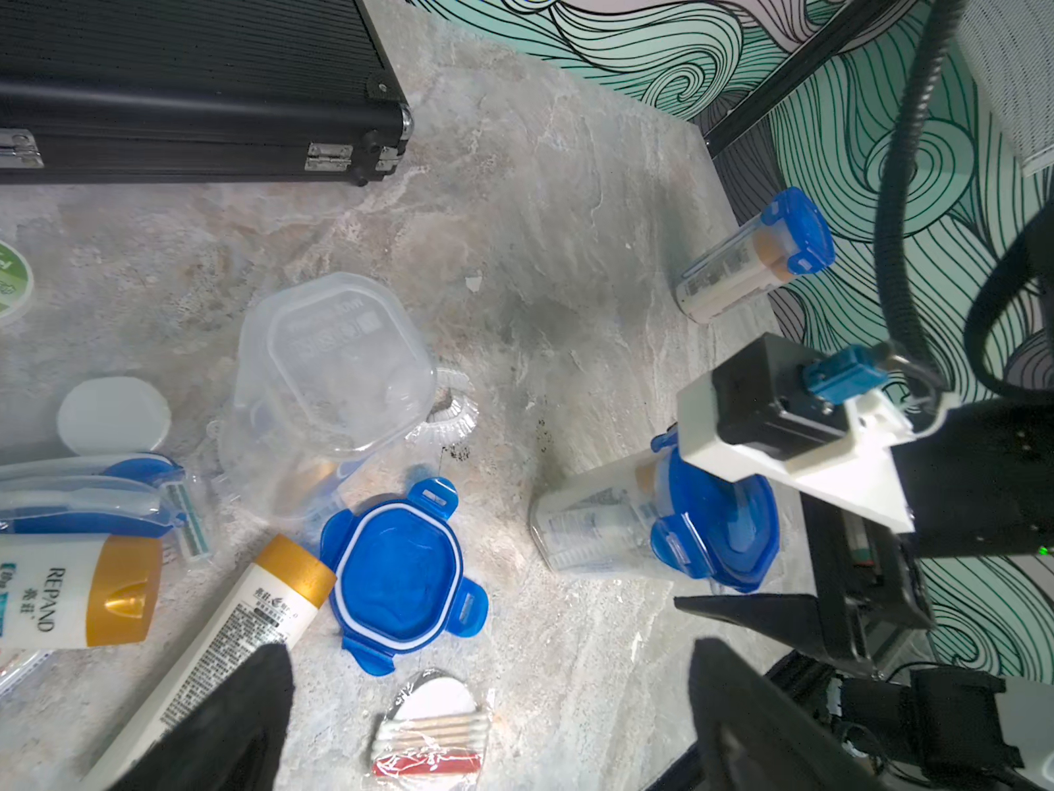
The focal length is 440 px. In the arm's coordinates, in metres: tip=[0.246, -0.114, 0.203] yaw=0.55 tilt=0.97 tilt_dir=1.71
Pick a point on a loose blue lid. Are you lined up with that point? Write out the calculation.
Loose blue lid: pixel (400, 582)
Going straight down, the gripper lands at: (314, 620)
Offset right in the picture ≈ 0.049 m
Offset up in the picture ≈ 0.020 m
Picture right, in the arm's axes = (cos(yaw), sin(yaw)) = (cos(0.55), sin(0.55)) = (0.853, 0.523)
Picture up, in the arm's axes = (-sin(yaw), cos(yaw)) = (-0.523, 0.853)
Move = offset right × picture right + offset up × picture up = 0.049 × (0.853, 0.523) + 0.020 × (-0.523, 0.853) = (0.031, 0.043) m
Target = tip + move = (0.246, -0.114) + (0.031, 0.043) = (0.277, -0.071) m
Length of the move = √(0.031² + 0.043²) = 0.053 m
Lined up (within 0.02 m)? 0.053 ≥ 0.02, so no
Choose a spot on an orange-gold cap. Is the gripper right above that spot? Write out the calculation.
Orange-gold cap: pixel (297, 570)
Going straight down, the gripper lands at: (314, 620)
Offset right in the picture ≈ -0.016 m
Offset up in the picture ≈ 0.025 m
Picture right, in the arm's axes = (cos(yaw), sin(yaw)) = (cos(0.55), sin(0.55)) = (0.853, 0.523)
Picture up, in the arm's axes = (-sin(yaw), cos(yaw)) = (-0.523, 0.853)
Move = offset right × picture right + offset up × picture up = -0.016 × (0.853, 0.523) + 0.025 × (-0.523, 0.853) = (-0.027, 0.013) m
Target = tip + move = (0.246, -0.114) + (-0.027, 0.013) = (0.219, -0.101) m
Length of the move = √((-0.027)² + 0.013²) = 0.030 m
Lined up (within 0.02 m)? 0.030 ≥ 0.02, so no
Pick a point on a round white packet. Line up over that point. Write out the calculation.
Round white packet: pixel (113, 414)
Going straight down, the gripper lands at: (314, 620)
Offset right in the picture ≈ -0.116 m
Offset up in the picture ≈ 0.096 m
Picture right, in the arm's axes = (cos(yaw), sin(yaw)) = (cos(0.55), sin(0.55)) = (0.853, 0.523)
Picture up, in the arm's axes = (-sin(yaw), cos(yaw)) = (-0.523, 0.853)
Move = offset right × picture right + offset up × picture up = -0.116 × (0.853, 0.523) + 0.096 × (-0.523, 0.853) = (-0.149, 0.021) m
Target = tip + move = (0.246, -0.114) + (-0.149, 0.021) = (0.097, -0.093) m
Length of the move = √((-0.149)² + 0.021²) = 0.150 m
Already lined up (within 0.02 m)? 0.150 ≥ 0.02, so no
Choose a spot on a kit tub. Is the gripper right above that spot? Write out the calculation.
Kit tub: pixel (597, 521)
Going straight down, the gripper lands at: (314, 620)
Offset right in the picture ≈ 0.155 m
Offset up in the picture ≈ 0.054 m
Picture right, in the arm's axes = (cos(yaw), sin(yaw)) = (cos(0.55), sin(0.55)) = (0.853, 0.523)
Picture up, in the arm's axes = (-sin(yaw), cos(yaw)) = (-0.523, 0.853)
Move = offset right × picture right + offset up × picture up = 0.155 × (0.853, 0.523) + 0.054 × (-0.523, 0.853) = (0.104, 0.127) m
Target = tip + move = (0.246, -0.114) + (0.104, 0.127) = (0.350, 0.013) m
Length of the move = √(0.104² + 0.127²) = 0.164 m
Lined up (within 0.02 m)? 0.164 ≥ 0.02, so no
